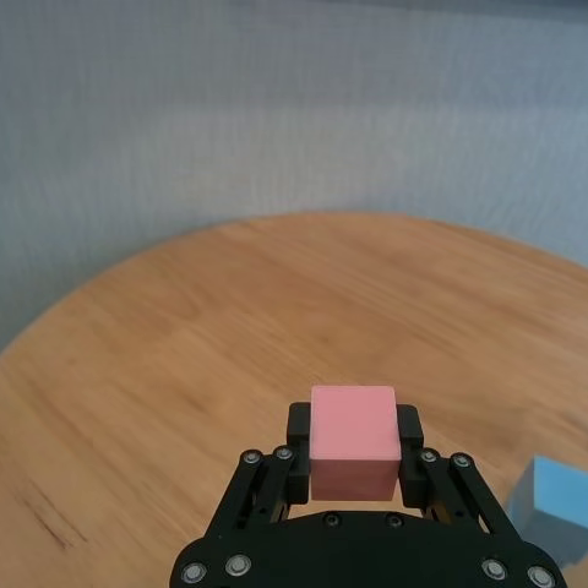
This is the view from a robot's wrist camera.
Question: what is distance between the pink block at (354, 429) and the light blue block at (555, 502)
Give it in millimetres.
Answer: I get 115 millimetres.

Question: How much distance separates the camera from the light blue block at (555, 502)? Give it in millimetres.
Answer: About 212 millimetres.

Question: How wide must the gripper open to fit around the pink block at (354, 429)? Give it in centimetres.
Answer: Just about 2.9 centimetres.

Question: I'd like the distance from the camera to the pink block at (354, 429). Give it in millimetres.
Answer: About 163 millimetres from the camera.

